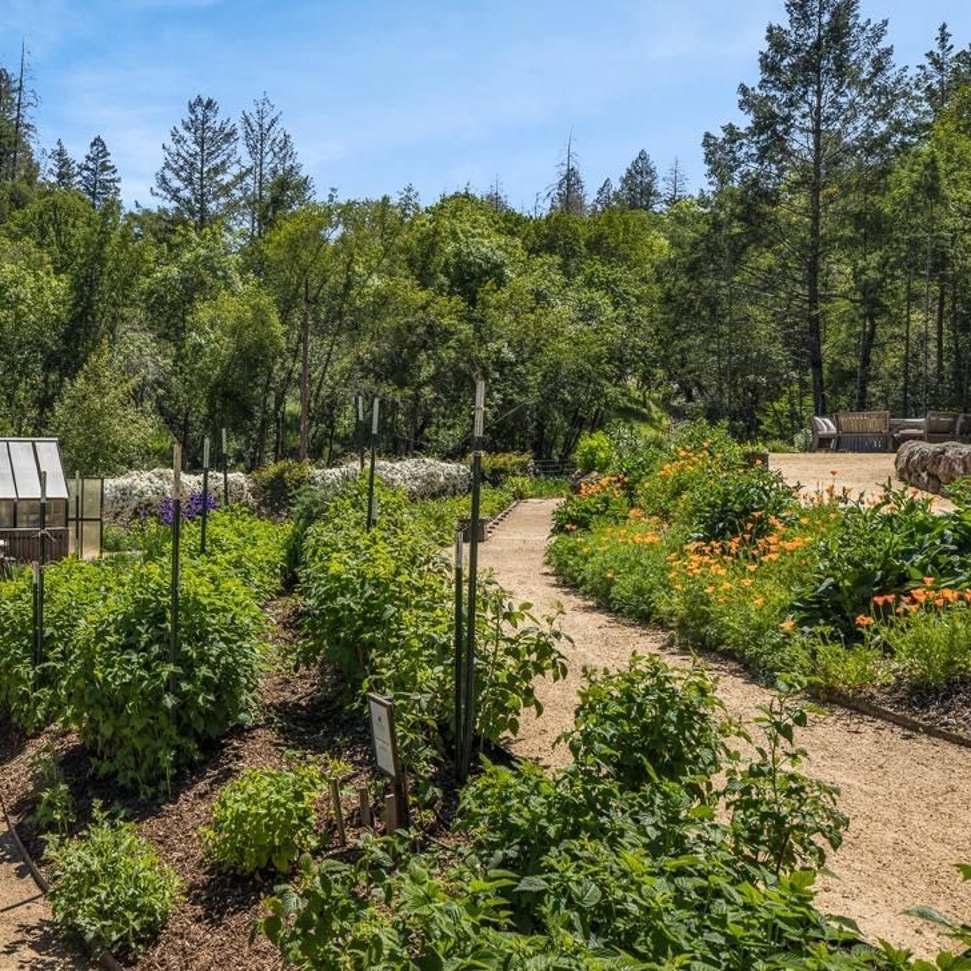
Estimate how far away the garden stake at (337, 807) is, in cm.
480.5
